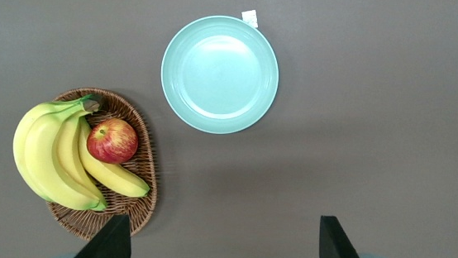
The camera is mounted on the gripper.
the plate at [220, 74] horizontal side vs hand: Left
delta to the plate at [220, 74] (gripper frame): Left by 3.6 cm / up by 7.5 cm / forward by 39.9 cm
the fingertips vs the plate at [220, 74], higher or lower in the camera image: Lower
